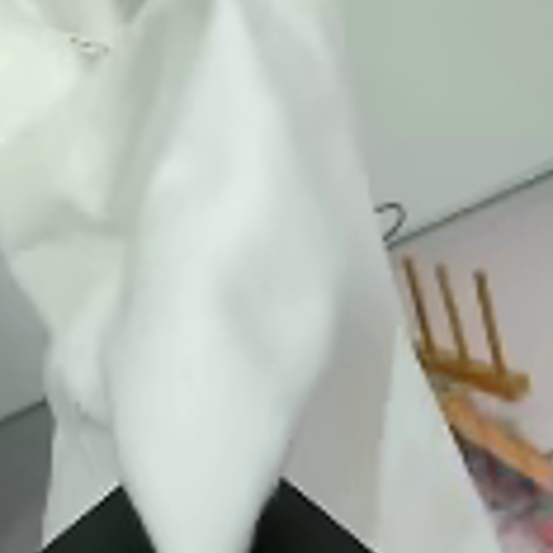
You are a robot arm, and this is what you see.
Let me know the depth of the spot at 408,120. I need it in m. 1.271 meters
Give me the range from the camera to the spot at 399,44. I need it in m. 1.241 meters
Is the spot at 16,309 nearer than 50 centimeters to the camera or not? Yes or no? no
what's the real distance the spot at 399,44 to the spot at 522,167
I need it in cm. 24.1 centimeters
